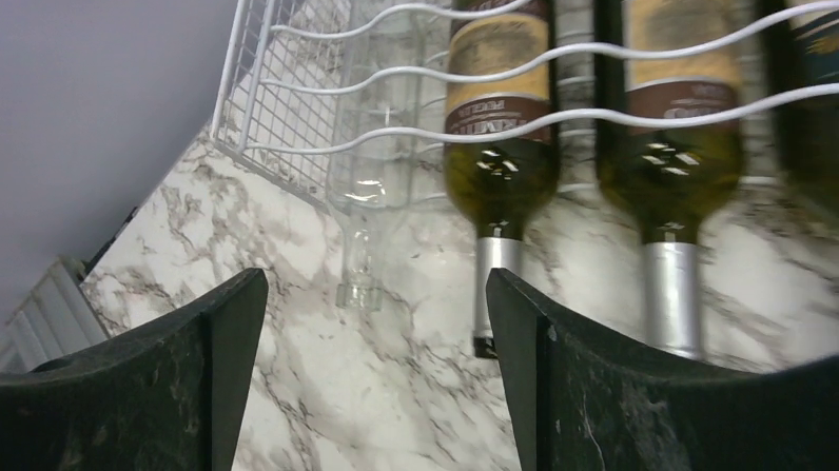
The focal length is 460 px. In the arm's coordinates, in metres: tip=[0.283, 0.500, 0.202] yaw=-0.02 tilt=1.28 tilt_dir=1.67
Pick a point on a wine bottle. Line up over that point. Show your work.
Wine bottle: at (800, 43)
Spot straight below the gripper: (467, 334)
Gap right in the image ≈ 0.182 m
Gap up in the image ≈ 0.128 m
Image right, in the arm's axes = (cos(yaw), sin(yaw)) = (cos(-0.02), sin(-0.02)) = (1.000, -0.020)
Image up, in the arm's axes = (-sin(yaw), cos(yaw)) = (0.020, 1.000)
Move = gap right × image right + gap up × image up = 0.182 × (1.000, -0.020) + 0.128 × (0.020, 1.000) = (0.185, 0.124) m
Goal = tip + move = (0.283, 0.500) + (0.185, 0.124) = (0.468, 0.624) m
Distance to move = √(0.185² + 0.124²) = 0.223 m
Lined up before moving (within 0.02 m)? 0.223 ≥ 0.02, so no
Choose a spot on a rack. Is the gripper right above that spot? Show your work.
Rack: at (294, 110)
Spot straight below the gripper: (467, 334)
Gap right in the image ≈ -0.159 m
Gap up in the image ≈ 0.221 m
Image right, in the arm's axes = (cos(yaw), sin(yaw)) = (cos(-0.02), sin(-0.02)) = (1.000, -0.020)
Image up, in the arm's axes = (-sin(yaw), cos(yaw)) = (0.020, 1.000)
Move = gap right × image right + gap up × image up = -0.159 × (1.000, -0.020) + 0.221 × (0.020, 1.000) = (-0.155, 0.224) m
Goal = tip + move = (0.283, 0.500) + (-0.155, 0.224) = (0.128, 0.724) m
Distance to move = √((-0.155)² + 0.224²) = 0.272 m
Lined up (within 0.02 m)? 0.272 ≥ 0.02, so no
